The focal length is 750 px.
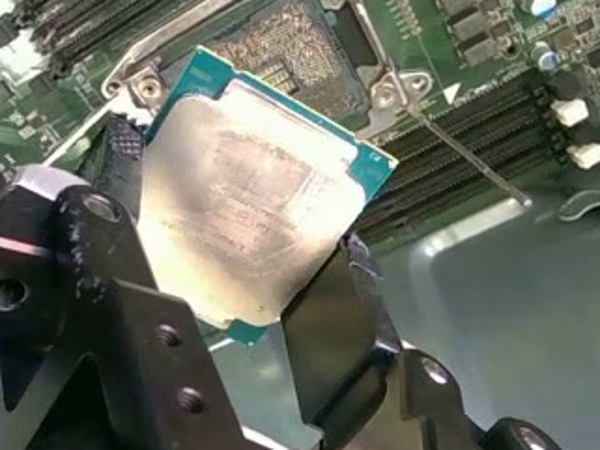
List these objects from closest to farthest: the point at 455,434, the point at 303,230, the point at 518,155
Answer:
the point at 455,434 → the point at 303,230 → the point at 518,155

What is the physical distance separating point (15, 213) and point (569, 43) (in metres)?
0.223

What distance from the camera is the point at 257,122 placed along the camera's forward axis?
5.69 inches

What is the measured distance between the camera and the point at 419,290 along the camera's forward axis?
29.8 cm

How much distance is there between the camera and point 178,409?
0.075 metres

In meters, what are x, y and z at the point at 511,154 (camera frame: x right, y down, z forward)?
(0.078, -0.026, 0.295)

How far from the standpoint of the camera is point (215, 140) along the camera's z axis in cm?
14.4

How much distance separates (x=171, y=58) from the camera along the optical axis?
257 mm

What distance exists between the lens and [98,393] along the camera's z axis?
3.38 inches

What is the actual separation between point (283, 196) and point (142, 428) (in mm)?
82

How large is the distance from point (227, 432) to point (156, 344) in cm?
1.3

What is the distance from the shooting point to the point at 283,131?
0.146 m

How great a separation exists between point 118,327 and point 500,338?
201mm

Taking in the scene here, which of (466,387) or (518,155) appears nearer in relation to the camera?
(466,387)

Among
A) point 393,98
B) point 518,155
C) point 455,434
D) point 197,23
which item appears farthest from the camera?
point 518,155

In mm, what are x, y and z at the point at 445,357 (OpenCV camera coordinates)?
(49, 46, 266)

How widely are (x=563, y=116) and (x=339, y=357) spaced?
0.173 meters

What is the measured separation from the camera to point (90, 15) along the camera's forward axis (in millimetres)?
245

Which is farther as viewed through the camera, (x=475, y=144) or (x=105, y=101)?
(x=475, y=144)

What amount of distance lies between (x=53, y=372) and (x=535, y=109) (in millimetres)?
232

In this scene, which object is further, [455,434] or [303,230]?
[303,230]

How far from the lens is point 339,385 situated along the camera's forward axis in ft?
0.419

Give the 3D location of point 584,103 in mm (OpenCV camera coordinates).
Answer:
(95, -41, 271)
